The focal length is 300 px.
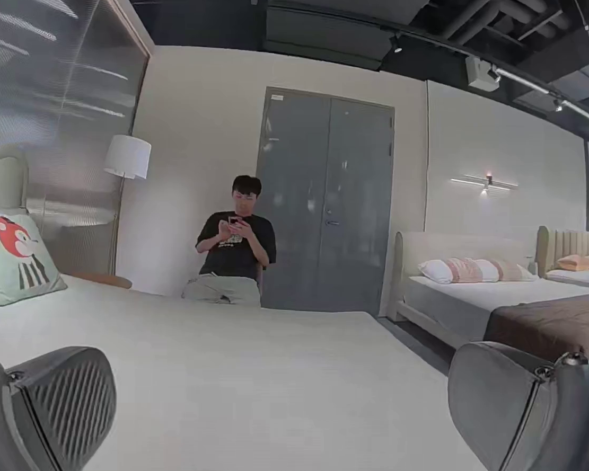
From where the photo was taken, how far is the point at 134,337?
0.847 m

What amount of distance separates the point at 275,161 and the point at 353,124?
950mm

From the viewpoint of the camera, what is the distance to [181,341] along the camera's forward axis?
892 millimetres

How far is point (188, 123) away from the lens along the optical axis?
282.4cm

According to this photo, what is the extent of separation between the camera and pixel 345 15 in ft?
7.029

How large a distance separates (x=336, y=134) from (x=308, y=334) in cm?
241.5

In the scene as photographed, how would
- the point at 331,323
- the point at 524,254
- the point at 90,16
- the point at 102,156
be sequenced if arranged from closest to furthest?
the point at 331,323
the point at 90,16
the point at 102,156
the point at 524,254

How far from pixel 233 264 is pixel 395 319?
6.457ft

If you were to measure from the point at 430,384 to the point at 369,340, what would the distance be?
371mm

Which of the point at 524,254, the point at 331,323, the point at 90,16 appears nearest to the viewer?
the point at 331,323

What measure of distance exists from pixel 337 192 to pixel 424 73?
6.305ft

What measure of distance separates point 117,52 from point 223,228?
1987 millimetres

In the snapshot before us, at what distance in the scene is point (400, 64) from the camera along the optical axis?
3.103m

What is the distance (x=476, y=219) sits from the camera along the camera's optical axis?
3227 millimetres

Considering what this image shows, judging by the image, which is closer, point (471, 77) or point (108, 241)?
point (108, 241)

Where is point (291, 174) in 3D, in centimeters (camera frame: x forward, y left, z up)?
(299.3, 3.1, 61.9)

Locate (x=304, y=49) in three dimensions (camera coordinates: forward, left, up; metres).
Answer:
(2.824, -0.119, 1.991)

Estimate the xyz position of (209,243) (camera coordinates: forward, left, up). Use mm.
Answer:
(1907, 548, -58)

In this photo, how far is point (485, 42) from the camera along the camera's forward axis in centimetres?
308.9

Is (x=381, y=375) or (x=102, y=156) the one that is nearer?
(x=381, y=375)

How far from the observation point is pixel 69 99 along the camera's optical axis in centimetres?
159.7

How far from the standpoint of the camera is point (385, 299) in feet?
10.353

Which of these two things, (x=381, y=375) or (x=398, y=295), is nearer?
(x=381, y=375)
